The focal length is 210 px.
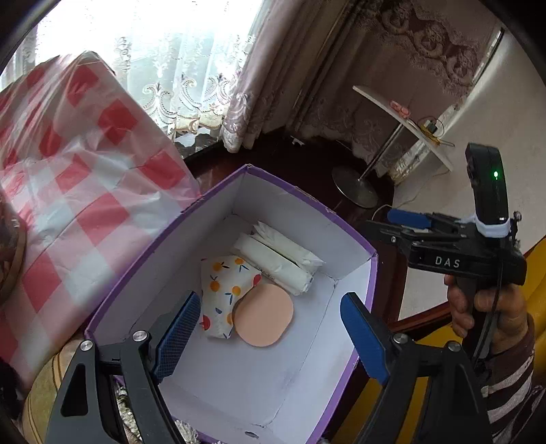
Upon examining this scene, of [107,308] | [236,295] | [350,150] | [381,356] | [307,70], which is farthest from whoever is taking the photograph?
[350,150]

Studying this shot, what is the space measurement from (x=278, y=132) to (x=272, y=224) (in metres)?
1.351

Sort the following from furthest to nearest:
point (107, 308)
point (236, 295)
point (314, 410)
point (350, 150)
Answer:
point (350, 150), point (236, 295), point (314, 410), point (107, 308)

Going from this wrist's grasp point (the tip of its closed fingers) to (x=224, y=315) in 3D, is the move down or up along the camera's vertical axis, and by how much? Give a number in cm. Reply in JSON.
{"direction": "down", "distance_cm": 6.8}

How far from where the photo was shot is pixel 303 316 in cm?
31.9

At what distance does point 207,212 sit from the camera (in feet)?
0.877

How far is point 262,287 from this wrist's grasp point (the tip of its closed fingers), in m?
0.184

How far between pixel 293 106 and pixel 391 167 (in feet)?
3.067

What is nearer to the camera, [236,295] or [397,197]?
[236,295]

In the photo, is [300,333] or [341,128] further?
[341,128]

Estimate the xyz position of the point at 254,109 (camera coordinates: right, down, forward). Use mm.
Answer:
(-75, -639, 932)

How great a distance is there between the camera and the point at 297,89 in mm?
1144

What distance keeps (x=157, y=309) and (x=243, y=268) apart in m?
0.134

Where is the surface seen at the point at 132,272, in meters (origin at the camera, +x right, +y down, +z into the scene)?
(-0.130, 0.035, 0.168)

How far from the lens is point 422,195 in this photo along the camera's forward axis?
42.89 inches

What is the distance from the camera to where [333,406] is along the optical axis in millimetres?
152

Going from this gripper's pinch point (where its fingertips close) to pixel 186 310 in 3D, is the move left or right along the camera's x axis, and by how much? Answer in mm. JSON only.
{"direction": "left", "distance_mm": 40}

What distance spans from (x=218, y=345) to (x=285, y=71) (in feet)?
3.973

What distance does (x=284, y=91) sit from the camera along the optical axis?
1.045 metres

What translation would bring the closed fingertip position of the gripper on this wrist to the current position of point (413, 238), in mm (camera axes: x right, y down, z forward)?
(109, -32, 2)

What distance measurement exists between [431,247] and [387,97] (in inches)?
60.55

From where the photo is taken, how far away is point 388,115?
3.929 ft

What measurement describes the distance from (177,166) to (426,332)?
1093 mm

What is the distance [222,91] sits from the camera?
2.959ft

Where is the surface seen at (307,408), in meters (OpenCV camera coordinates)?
(0.044, 0.201, 0.181)

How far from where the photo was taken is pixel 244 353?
25.7cm

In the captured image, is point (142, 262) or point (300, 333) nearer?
point (142, 262)
